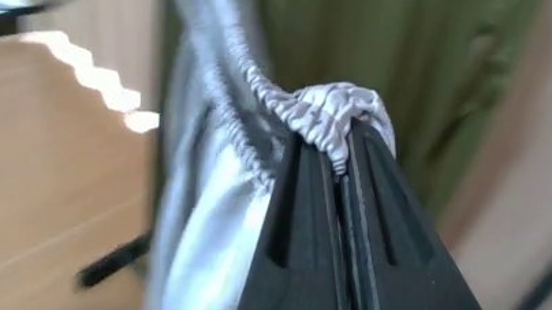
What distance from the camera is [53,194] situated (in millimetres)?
1204

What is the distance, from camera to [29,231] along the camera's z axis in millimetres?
1114

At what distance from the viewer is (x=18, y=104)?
1.469 meters

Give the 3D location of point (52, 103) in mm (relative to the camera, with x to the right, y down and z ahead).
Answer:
(-730, -171, 1492)

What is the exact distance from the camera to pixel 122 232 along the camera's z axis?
44.78 inches

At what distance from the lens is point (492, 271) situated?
0.801m

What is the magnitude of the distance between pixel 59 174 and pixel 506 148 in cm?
112.7

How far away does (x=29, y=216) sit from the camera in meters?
1.145

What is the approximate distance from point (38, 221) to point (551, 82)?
114.6cm

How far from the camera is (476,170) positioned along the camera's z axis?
0.739 meters

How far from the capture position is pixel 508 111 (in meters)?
0.657

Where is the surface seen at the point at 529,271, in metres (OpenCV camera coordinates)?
(0.447, 0.205, 0.749)

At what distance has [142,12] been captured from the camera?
1.050m

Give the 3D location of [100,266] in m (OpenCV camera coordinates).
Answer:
(-0.397, 0.256, 1.034)

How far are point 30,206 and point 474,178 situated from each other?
3.485 feet

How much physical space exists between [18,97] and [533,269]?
1.543 meters
